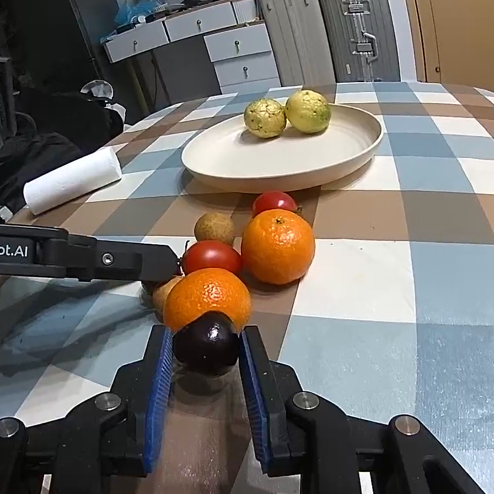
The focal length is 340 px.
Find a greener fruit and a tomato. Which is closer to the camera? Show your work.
Greener fruit: at (309, 113), depth: about 31.1 cm
Tomato: at (269, 198), depth: about 21.1 cm
Compare the depths: 21.1 < 31.1
Closer to the camera: tomato
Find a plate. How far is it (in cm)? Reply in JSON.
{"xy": [226, 156], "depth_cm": 34.6}
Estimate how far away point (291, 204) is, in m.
0.205
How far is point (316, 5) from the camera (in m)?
1.235
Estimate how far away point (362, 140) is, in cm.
28.9
